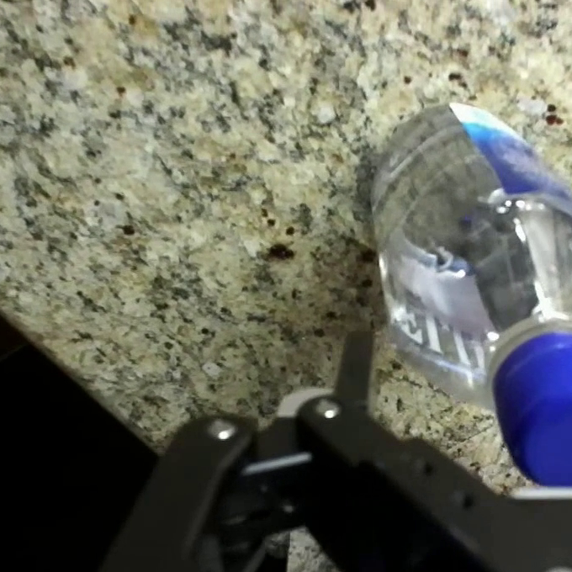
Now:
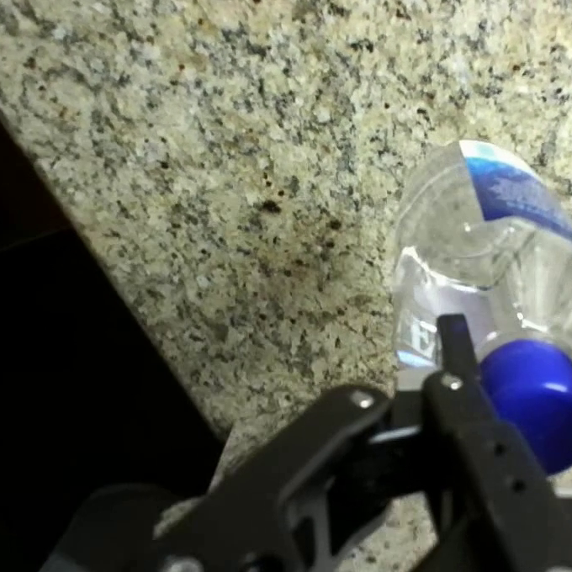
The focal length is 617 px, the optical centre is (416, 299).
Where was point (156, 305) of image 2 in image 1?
[160, 414]
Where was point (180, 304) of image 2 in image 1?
[190, 405]
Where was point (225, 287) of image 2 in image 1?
[242, 369]
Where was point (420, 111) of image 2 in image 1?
[452, 77]
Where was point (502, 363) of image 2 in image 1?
moved
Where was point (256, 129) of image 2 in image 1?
[240, 153]
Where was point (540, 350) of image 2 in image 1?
moved
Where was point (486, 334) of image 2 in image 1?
moved
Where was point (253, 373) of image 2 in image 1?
hidden
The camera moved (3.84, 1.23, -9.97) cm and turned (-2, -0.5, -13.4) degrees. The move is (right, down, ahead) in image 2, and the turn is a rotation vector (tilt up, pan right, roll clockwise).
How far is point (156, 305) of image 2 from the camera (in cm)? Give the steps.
Same point in image 1: (160, 414)
Lens distortion: small
With the camera's turn undone = (160, 414) rotated by (2, 0.5, 13.4) degrees = (150, 330)
Disparity in y = 330 − 305 = 25 px
Pixels from centre = 330 − 299 = 31 px
Depth = (focal length × move down − pixels from centre × move ahead) / disparity = (617 × 1.23 − 31 × (-9.97)) / 25 = (758.91 − (-309.07)) / 25 = 1067.98 / 25 = 42.7 cm
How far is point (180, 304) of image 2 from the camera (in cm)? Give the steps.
Same point in image 1: (190, 405)
Lens distortion: small
With the camera's turn undone = (190, 405) rotated by (2, 0.5, 13.4) degrees = (181, 329)
Disparity in y = 329 − 304 = 25 px
Pixels from centre = 329 − 299 = 30 px
Depth = (focal length × move down − pixels from centre × move ahead) / disparity = (617 × 1.23 − 30 × (-9.97)) / 25 = (758.91 − (-299.1)) / 25 = 1058.01 / 25 = 42.3 cm
